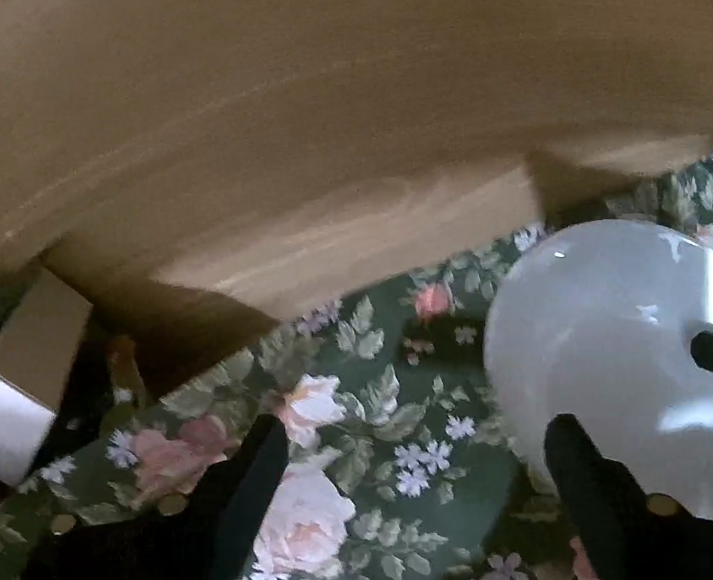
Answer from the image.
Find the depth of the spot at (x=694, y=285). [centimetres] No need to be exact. 15
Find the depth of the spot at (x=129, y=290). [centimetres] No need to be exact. 18
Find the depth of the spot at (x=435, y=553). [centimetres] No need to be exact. 14
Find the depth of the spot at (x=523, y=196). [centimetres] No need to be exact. 22
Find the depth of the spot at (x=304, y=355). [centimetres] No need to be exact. 19
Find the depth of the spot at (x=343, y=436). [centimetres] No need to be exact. 18
